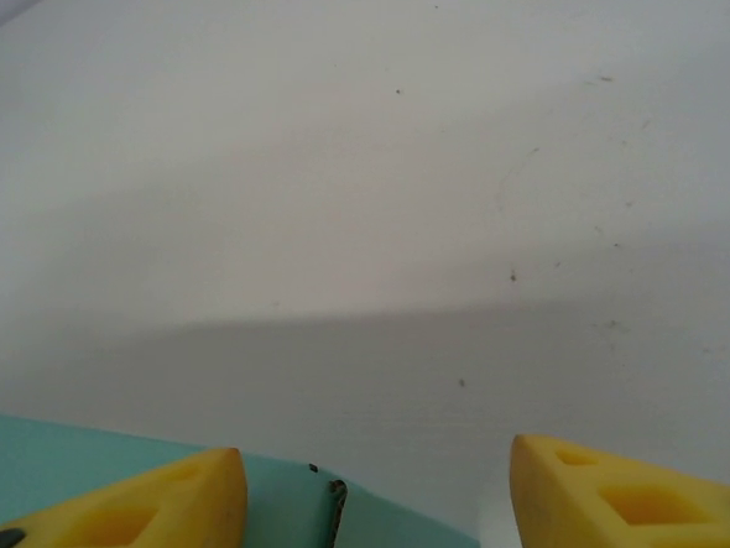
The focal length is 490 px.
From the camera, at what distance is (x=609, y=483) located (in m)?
0.071

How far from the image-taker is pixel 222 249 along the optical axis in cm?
28.5

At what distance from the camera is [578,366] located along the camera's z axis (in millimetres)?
174

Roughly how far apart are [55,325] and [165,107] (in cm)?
18.2

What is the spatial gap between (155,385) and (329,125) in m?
0.178

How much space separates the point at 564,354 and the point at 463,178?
0.302 ft

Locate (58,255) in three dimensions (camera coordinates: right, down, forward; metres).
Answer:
(-0.237, -0.014, 0.371)

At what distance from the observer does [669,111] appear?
0.626 feet

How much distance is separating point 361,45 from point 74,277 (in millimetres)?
258

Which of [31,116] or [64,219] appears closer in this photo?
[64,219]

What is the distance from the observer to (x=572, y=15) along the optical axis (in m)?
0.228

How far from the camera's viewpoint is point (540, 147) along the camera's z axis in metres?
0.212

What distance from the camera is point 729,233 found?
0.166 m

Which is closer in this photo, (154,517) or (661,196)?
(154,517)

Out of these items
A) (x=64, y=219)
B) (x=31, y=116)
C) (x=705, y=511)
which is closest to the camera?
(x=705, y=511)

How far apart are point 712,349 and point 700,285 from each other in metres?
0.022

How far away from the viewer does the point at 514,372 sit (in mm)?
184

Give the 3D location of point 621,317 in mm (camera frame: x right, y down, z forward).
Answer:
(92, 16, 173)

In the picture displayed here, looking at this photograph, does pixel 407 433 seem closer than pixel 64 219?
Yes

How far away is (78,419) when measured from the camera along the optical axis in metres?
0.291

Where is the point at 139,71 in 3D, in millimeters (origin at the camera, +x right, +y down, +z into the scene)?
(-194, -174, 414)

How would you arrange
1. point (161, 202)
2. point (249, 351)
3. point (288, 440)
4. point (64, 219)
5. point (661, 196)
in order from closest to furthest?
point (661, 196) < point (288, 440) < point (249, 351) < point (161, 202) < point (64, 219)
